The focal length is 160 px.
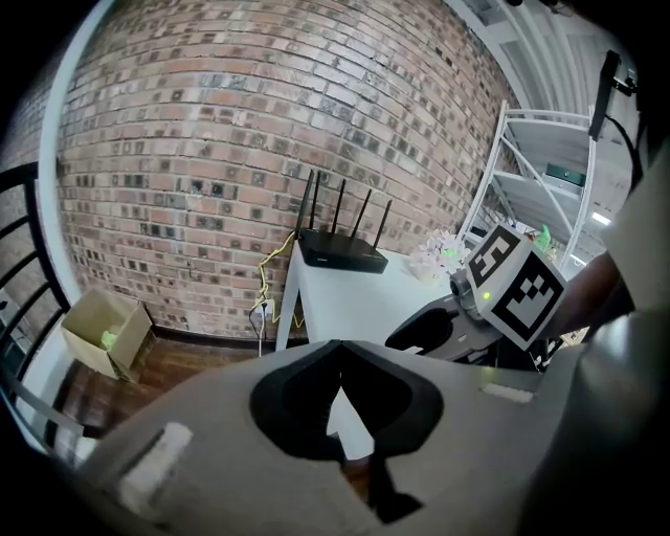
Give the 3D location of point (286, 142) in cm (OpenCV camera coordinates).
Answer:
(-16.7, -38.9, 42.8)

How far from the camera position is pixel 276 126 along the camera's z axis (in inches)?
15.43

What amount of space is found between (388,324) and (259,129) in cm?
64.6

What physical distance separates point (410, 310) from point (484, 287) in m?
0.277

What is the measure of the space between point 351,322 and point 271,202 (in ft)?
1.562

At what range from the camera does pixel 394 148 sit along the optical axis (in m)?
0.528

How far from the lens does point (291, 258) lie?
1.962 feet

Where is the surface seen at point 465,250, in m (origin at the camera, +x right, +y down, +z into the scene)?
(0.443, -0.041, 0.464)

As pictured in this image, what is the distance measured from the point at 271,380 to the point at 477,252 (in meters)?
0.193

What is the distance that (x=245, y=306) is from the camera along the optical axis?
0.681 metres

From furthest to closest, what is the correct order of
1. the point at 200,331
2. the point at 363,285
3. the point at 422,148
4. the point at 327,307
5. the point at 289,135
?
the point at 200,331 > the point at 422,148 > the point at 289,135 > the point at 363,285 > the point at 327,307

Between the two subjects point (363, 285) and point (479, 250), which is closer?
point (479, 250)

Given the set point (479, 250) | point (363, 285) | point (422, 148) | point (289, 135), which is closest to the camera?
point (479, 250)

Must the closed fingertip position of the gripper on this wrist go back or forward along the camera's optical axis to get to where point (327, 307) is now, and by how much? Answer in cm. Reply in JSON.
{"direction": "forward", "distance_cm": 15.9}

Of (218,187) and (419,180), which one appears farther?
(419,180)

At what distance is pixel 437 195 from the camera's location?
0.693 m

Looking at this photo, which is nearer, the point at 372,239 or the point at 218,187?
the point at 218,187

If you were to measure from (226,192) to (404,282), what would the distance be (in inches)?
26.02

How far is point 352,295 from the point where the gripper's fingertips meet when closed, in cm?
21.7

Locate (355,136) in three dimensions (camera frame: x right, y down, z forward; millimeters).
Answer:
(62, -449, 475)

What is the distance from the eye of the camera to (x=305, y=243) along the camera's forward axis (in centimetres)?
39.0

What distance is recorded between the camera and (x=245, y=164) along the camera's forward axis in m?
0.423

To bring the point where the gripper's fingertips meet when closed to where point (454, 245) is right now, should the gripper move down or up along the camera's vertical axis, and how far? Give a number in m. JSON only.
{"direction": "up", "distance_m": 0.110}

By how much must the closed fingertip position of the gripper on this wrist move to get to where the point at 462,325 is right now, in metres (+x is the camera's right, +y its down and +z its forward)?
(0.112, 0.007, 0.014)

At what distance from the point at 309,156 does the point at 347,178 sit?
15.6 cm

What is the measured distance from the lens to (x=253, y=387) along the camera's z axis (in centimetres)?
4.6

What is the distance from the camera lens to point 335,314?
0.260 metres
